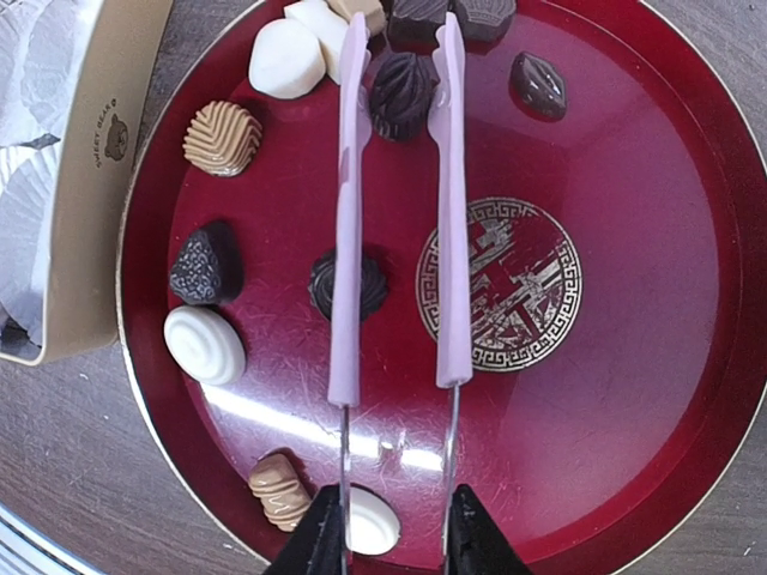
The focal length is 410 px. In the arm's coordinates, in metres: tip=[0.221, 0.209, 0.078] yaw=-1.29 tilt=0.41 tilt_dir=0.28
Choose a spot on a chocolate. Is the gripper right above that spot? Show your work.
Chocolate: at (206, 272)
Where the gripper would land: (395, 418)
Offset right in the image: about -0.069 m
Offset up in the image: about 0.060 m
Image right, in the arm's axes = (cos(yaw), sin(yaw)) = (cos(-1.29), sin(-1.29)) = (0.277, -0.961)
Image up, in the arm's axes = (-sin(yaw), cos(yaw)) = (0.961, 0.277)
Move = offset right * image right + offset up * image up = -0.069 * (0.277, -0.961) + 0.060 * (0.961, 0.277) = (0.039, 0.083) m
Target = tip + move = (0.221, 0.209) + (0.039, 0.083) = (0.260, 0.292) m
Length of the move = sqrt(0.039^2 + 0.083^2) = 0.092 m
Lined up (within 0.02 m)? 0.092 >= 0.02, so no
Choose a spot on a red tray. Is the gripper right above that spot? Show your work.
Red tray: at (629, 200)
Where the gripper would land: (395, 418)
Offset right in the image: about 0.107 m
Offset up in the image: about 0.091 m
Image right, in the arm's axes = (cos(yaw), sin(yaw)) = (cos(-1.29), sin(-1.29)) = (0.277, -0.961)
Image up, in the arm's axes = (-sin(yaw), cos(yaw)) = (0.961, 0.277)
Move = offset right * image right + offset up * image up = 0.107 * (0.277, -0.961) + 0.091 * (0.961, 0.277) = (0.117, -0.078) m
Target = tip + move = (0.221, 0.209) + (0.117, -0.078) = (0.338, 0.131) m
Length of the move = sqrt(0.117^2 + (-0.078)^2) = 0.141 m
Lined up (within 0.02 m)? 0.141 >= 0.02, so no
